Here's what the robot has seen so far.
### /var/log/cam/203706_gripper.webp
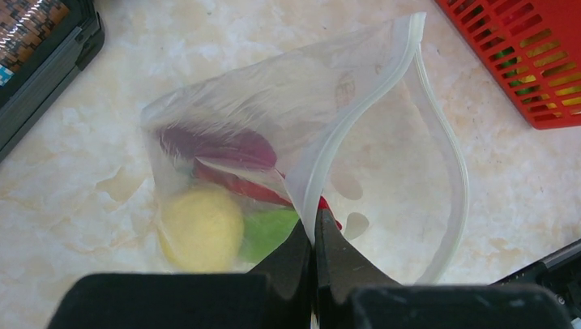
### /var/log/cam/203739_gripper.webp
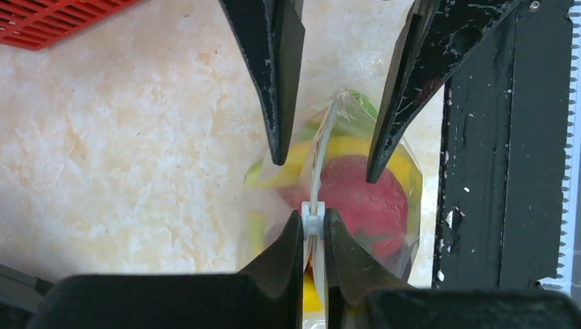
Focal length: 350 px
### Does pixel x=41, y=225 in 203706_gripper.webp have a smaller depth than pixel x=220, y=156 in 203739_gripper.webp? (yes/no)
Yes.

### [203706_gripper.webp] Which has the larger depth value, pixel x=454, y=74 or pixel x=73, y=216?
Pixel x=454, y=74.

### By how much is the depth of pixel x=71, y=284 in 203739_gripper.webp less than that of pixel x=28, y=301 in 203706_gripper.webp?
0.281m.

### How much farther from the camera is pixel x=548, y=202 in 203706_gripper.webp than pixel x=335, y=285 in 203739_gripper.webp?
0.379m.

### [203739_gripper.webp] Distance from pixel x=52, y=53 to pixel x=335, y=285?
Approx. 0.547m.

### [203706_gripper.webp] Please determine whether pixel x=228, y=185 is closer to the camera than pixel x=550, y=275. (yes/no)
Yes.

